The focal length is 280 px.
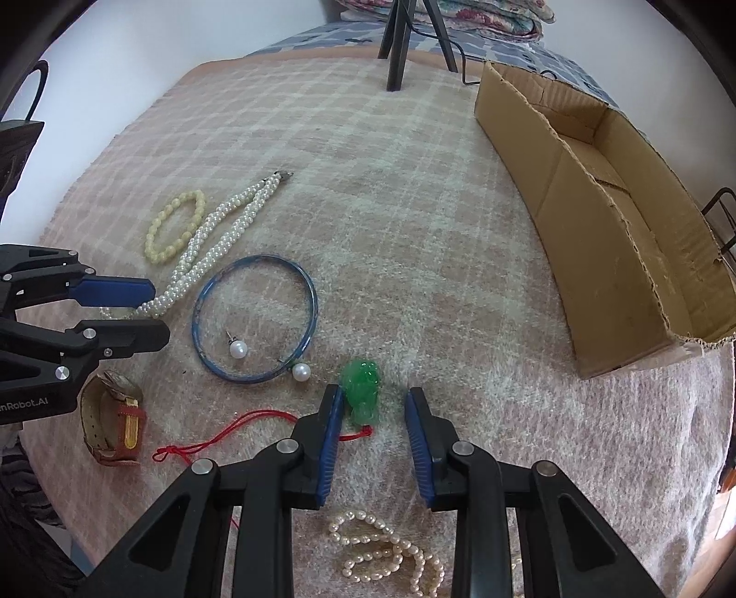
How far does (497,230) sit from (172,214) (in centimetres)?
22.8

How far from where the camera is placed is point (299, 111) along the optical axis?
8.31 inches

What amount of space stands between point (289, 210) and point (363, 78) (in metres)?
0.240

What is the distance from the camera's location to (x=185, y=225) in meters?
0.161

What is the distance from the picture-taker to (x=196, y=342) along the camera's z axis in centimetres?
12.6

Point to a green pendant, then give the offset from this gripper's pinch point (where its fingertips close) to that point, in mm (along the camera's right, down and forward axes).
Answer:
[363,389], offset (-4, -8, -16)

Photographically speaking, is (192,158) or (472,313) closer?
(472,313)

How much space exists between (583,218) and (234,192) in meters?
0.210

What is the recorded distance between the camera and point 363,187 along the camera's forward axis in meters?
0.162

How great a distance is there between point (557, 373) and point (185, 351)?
19.2cm

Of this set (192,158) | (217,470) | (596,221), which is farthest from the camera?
(192,158)

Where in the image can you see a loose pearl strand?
(386, 552)

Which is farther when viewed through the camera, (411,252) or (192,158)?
(192,158)

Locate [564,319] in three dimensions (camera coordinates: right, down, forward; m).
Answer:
(0.105, 0.000, 0.126)

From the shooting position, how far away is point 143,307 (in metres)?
0.130

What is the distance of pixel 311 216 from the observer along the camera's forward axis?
15.4 cm

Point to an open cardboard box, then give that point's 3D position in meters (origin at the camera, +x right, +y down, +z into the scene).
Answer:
(598, 229), at (0.097, -0.038, 0.087)

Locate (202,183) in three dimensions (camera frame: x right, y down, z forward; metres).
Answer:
(-0.132, -0.107, 0.176)

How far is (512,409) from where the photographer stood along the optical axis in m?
0.113

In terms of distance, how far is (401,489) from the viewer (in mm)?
103
